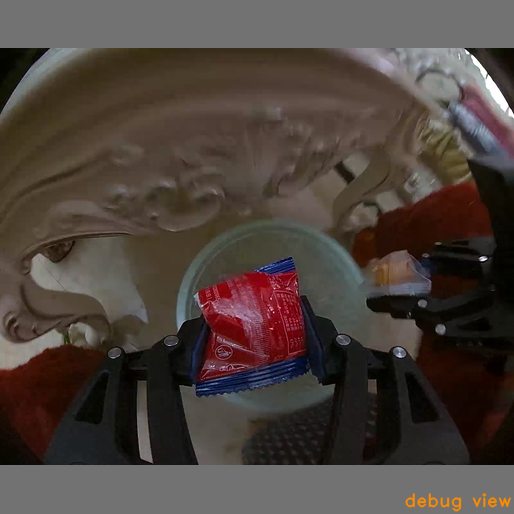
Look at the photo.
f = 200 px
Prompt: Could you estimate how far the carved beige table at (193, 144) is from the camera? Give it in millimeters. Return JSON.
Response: {"value_mm": 115}

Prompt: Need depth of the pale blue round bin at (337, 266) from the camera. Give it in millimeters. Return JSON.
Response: {"value_mm": 272}

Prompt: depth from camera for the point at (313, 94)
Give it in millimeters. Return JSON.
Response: {"value_mm": 108}

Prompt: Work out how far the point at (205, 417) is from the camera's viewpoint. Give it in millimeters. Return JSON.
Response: {"value_mm": 330}

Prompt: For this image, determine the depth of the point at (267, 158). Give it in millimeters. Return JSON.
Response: {"value_mm": 159}

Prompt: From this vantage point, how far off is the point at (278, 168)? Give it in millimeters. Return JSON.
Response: {"value_mm": 178}

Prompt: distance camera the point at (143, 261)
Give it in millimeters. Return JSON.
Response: {"value_mm": 448}

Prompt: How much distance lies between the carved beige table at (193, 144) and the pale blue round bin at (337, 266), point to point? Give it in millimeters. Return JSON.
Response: {"value_mm": 244}

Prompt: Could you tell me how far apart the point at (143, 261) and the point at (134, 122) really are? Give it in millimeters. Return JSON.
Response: {"value_mm": 441}

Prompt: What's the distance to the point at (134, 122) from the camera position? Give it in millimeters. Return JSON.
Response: {"value_mm": 77}

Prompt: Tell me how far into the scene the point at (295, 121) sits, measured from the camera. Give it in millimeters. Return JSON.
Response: {"value_mm": 133}

